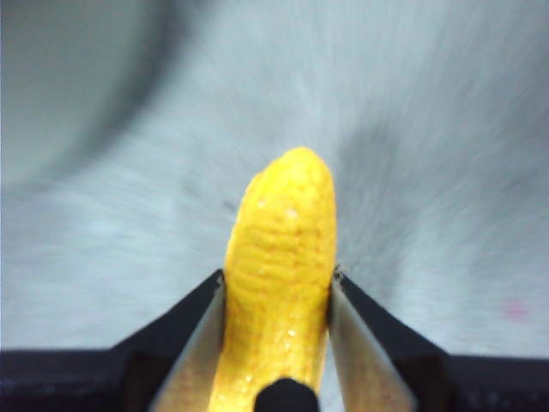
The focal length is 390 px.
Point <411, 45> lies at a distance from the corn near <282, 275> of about 154 millimetres.
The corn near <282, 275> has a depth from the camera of 110 millimetres.
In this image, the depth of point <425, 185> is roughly 204 millimetres.
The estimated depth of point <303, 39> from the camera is 210 millimetres.
